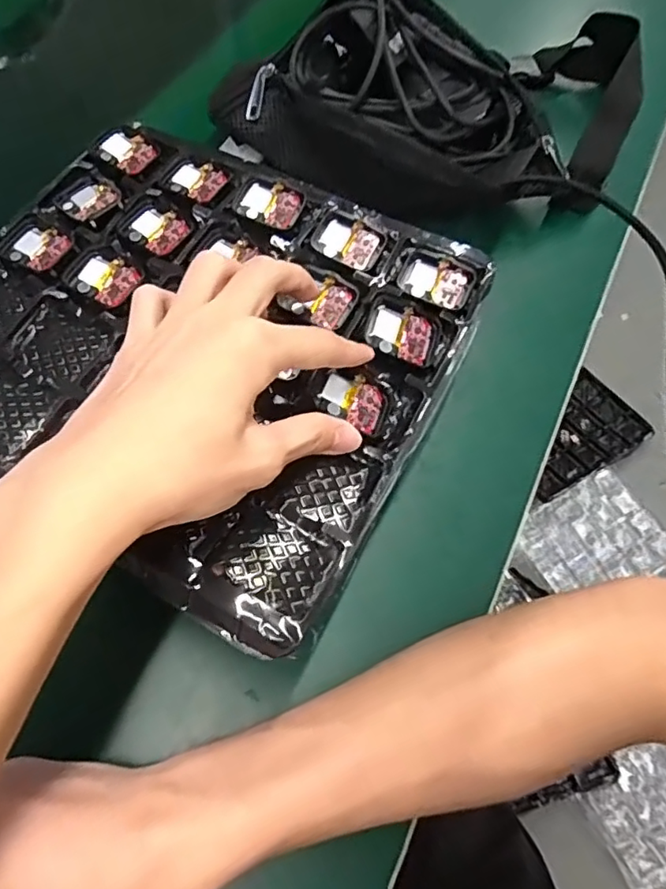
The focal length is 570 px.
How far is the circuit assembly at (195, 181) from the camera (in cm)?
38.3
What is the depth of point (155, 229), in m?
0.36
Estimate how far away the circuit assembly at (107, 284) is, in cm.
34.6
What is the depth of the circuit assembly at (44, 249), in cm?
36.1
